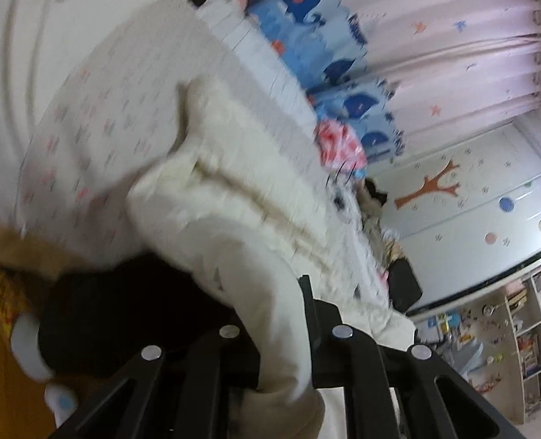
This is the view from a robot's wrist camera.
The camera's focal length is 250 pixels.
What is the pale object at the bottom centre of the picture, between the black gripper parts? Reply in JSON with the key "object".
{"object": "white cloth or garment"}
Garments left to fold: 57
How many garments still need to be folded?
There are 57 garments left to fold.
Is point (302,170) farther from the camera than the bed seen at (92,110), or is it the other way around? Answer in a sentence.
When point (302,170) and the bed seen at (92,110) are compared by camera distance, the farther is point (302,170).
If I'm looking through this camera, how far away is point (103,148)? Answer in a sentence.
Seen from the camera, point (103,148) lies at a depth of 0.20 metres.
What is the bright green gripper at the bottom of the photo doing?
The gripper is black rather than bright green, and it appears to be holding a piece of white cloth.
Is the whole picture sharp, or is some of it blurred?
Some of it is blurred, especially the patterned surface on the left, which looks smeared by motion.
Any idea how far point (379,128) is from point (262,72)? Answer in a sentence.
The actual distance between point (379,128) and point (262,72) is close to 1.04 metres.
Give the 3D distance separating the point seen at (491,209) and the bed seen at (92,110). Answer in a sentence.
The distance of the point seen at (491,209) from the bed seen at (92,110) is about 2.21 metres.
